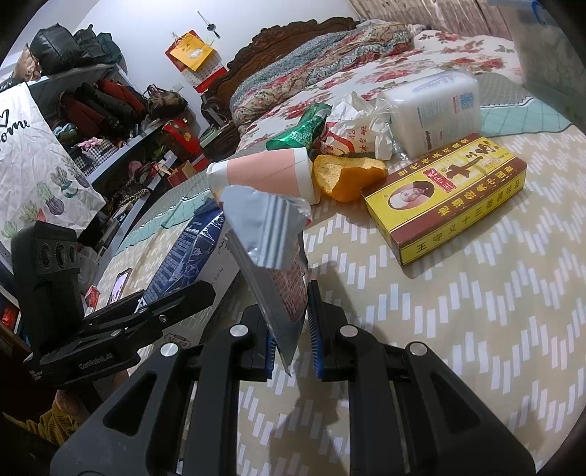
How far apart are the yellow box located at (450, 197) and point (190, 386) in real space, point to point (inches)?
Approximately 6.1 in.
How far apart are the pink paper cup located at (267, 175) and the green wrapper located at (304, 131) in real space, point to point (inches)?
Approximately 3.0 in.
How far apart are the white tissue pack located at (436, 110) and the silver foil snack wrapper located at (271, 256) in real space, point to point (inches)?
Approximately 7.1 in.
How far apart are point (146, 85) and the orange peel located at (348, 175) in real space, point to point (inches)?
Approximately 103.9 in.
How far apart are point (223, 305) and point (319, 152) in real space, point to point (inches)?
Approximately 6.8 in.
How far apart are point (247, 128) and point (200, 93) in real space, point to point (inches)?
Approximately 49.9 in.
